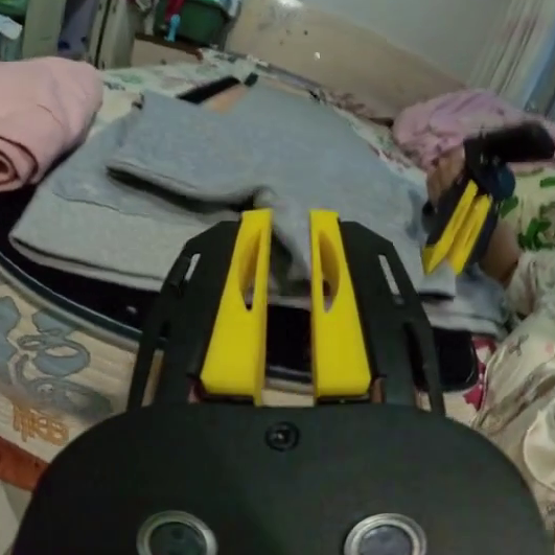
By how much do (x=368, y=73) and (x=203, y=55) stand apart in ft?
5.516

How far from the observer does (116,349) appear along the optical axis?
264 millimetres

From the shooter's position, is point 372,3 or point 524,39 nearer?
point 524,39

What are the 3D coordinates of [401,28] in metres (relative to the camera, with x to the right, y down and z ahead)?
(1.270, -2.428, 2.068)

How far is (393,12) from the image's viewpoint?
6.465ft

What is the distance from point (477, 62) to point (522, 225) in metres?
2.657

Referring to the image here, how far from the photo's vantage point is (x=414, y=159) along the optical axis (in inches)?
51.94

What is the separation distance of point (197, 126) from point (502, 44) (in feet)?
10.267

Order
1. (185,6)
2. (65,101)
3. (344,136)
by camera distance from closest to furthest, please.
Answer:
(65,101) → (344,136) → (185,6)

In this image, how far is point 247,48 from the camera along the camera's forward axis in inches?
92.00

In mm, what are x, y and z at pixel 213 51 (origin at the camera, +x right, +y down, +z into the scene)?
(-559, -1805, 1902)

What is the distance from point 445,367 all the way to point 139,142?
540 millimetres

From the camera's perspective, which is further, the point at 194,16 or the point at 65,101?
the point at 194,16

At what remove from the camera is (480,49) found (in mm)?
2034

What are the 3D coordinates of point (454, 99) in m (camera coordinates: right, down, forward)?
(1.216, -1.144, 1.519)

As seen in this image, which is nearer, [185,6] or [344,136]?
[344,136]

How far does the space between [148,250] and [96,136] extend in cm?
27.2

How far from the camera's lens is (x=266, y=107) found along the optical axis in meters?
1.048

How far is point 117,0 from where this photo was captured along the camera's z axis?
5.366 feet

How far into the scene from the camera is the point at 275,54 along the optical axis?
2.361 m

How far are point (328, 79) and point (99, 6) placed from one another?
2467 mm

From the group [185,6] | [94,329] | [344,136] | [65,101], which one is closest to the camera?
[94,329]

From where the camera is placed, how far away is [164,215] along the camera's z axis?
0.325m
